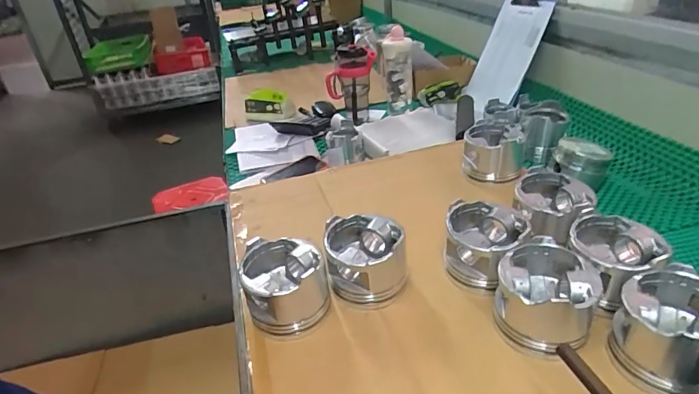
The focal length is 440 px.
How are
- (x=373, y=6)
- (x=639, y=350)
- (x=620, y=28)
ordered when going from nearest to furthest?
1. (x=639, y=350)
2. (x=620, y=28)
3. (x=373, y=6)

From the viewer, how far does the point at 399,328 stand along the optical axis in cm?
53.3

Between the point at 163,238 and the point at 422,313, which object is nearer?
the point at 422,313

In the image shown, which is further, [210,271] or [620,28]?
[210,271]

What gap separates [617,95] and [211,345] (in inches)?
54.59

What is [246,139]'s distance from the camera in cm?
126.8

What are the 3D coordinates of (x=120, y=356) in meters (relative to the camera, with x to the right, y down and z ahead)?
(-0.701, 0.487, 1.347)

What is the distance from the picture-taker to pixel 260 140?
4.046 ft

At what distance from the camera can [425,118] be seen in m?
1.30

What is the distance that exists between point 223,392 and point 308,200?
0.89 meters

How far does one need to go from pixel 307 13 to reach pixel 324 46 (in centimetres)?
19.7

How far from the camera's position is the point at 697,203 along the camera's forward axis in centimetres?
85.3

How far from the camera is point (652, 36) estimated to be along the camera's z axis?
1051 millimetres

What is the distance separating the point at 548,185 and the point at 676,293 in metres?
0.24

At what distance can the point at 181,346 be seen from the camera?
137.2cm

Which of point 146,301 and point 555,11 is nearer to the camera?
point 555,11

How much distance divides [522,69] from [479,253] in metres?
0.91

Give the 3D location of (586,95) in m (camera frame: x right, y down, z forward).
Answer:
(0.672, -0.289, 1.246)

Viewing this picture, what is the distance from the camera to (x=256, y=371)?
1.642 ft

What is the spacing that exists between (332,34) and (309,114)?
1041 millimetres

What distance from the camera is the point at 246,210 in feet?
2.59

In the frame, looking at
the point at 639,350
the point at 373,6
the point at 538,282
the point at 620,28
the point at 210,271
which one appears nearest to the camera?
the point at 639,350

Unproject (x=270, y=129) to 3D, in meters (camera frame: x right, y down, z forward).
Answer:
(-0.226, -0.194, 1.267)
